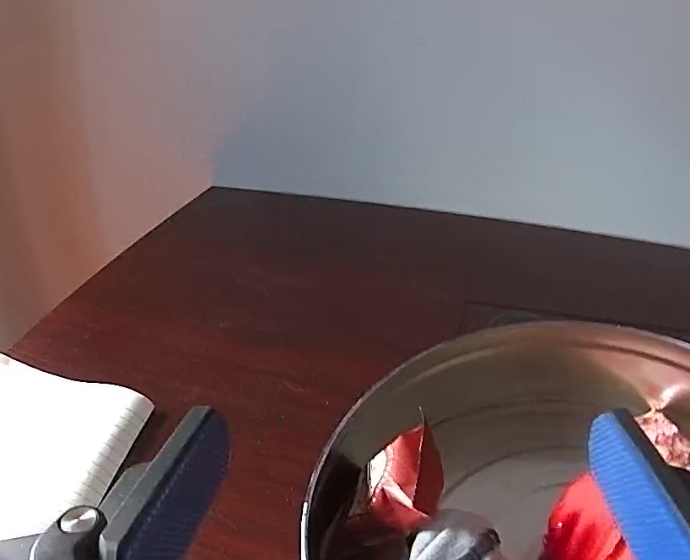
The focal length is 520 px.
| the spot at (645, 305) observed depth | 41.6 centimeters |
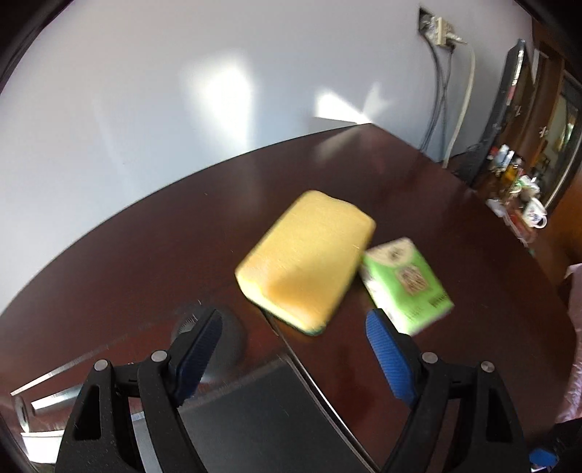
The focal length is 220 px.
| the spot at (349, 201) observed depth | 23.6 centimeters |
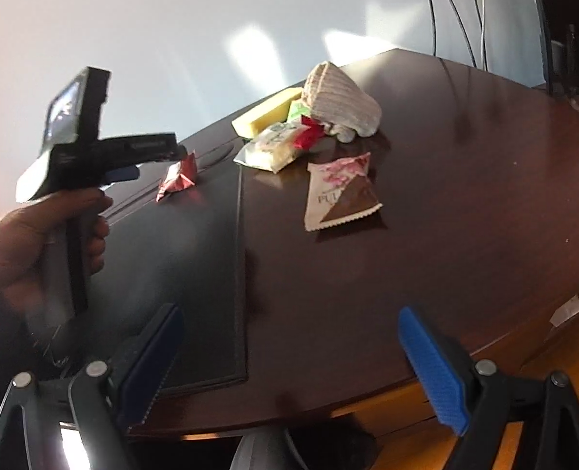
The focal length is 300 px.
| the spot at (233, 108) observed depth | 58.0 centimeters |
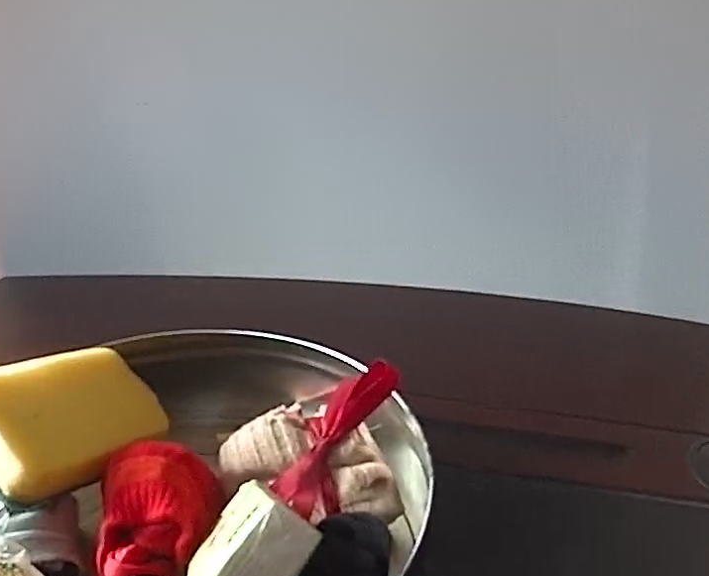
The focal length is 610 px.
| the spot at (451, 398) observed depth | 38.6 centimeters |
